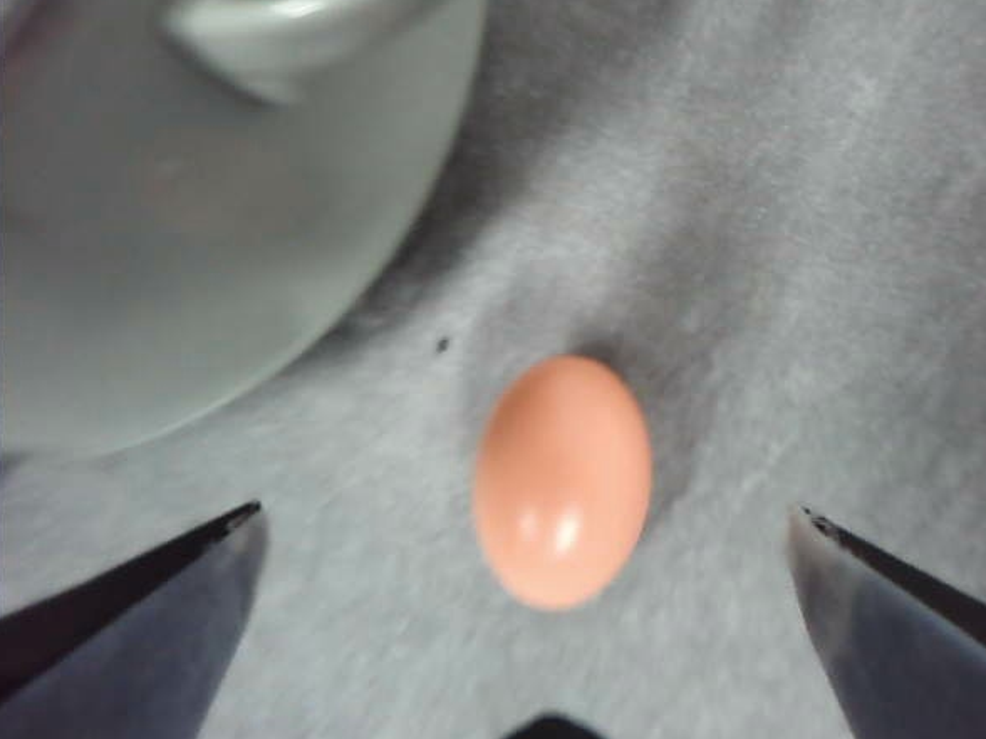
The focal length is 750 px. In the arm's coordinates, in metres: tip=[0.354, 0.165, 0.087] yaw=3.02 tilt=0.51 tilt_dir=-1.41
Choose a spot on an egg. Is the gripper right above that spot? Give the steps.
Egg: pixel (562, 480)
Spot straight below the gripper: (565, 512)
Error right in the picture ≈ 0.000 m
Error up in the picture ≈ 0.008 m
Picture right, in the arm's axes = (cos(yaw), sin(yaw)) = (cos(3.02), sin(3.02)) = (-0.993, 0.121)
Picture up, in the arm's axes = (-sin(yaw), cos(yaw)) = (-0.121, -0.993)
Move = error right × picture right + error up × picture up = 0.000 × (-0.993, 0.121) + 0.008 × (-0.121, -0.993) = (-0.001, -0.008) m
New position = tip + move = (0.354, 0.165) + (-0.001, -0.008) = (0.353, 0.157) m
Length of the move = √((-0.001)² + (-0.008)²) = 0.008 m
Lined up (within 0.02 m)? 0.008 < 0.02, so yes
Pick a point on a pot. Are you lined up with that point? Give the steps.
Pot: pixel (195, 196)
Spot straight below the gripper: (565, 512)
Error right in the picture ≈ -0.053 m
Error up in the picture ≈ 0.052 m
Picture right, in the arm's axes = (cos(yaw), sin(yaw)) = (cos(3.02), sin(3.02)) = (-0.993, 0.121)
Picture up, in the arm's axes = (-sin(yaw), cos(yaw)) = (-0.121, -0.993)
Move = error right × picture right + error up × picture up = -0.053 × (-0.993, 0.121) + 0.052 × (-0.121, -0.993) = (0.046, -0.058) m
New position = tip + move = (0.354, 0.165) + (0.046, -0.058) = (0.400, 0.107) m
Length of the move = √(0.046² + (-0.058)²) = 0.074 m
Lined up (within 0.02 m)? 0.074 ≥ 0.02, so no
